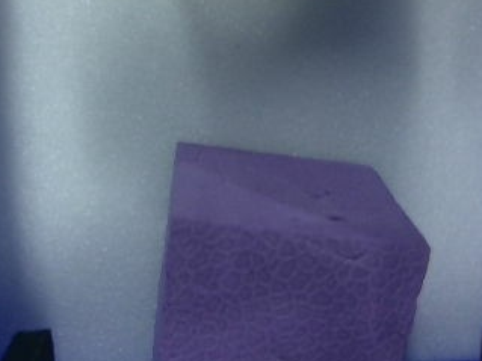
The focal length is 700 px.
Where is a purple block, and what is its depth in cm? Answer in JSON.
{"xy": [296, 262], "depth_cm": 15.9}
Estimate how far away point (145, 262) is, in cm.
21.7
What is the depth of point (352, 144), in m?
0.210
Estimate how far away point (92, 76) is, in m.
0.204
